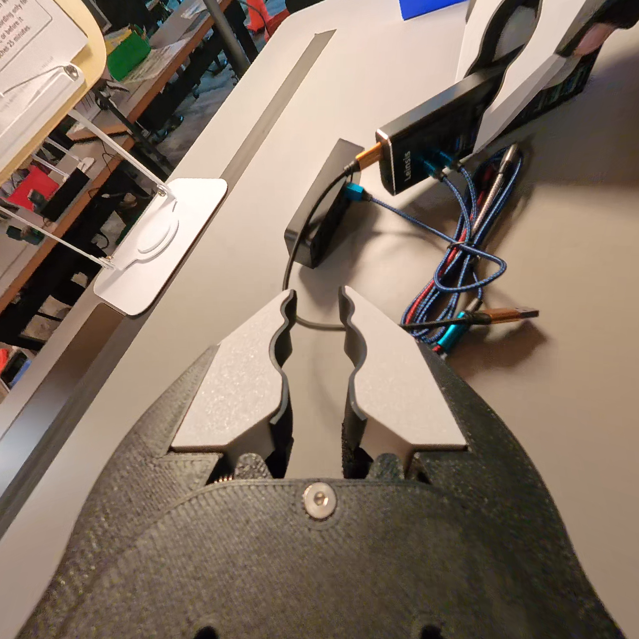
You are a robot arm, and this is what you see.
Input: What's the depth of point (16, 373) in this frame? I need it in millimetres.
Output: 1530 mm.
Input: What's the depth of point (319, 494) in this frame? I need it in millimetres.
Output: 53 mm.
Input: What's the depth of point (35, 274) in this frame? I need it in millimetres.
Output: 1246 mm.
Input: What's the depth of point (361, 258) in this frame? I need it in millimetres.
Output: 239 mm.
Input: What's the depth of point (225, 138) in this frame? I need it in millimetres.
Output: 450 mm.
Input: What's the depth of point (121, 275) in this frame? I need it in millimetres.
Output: 390 mm.
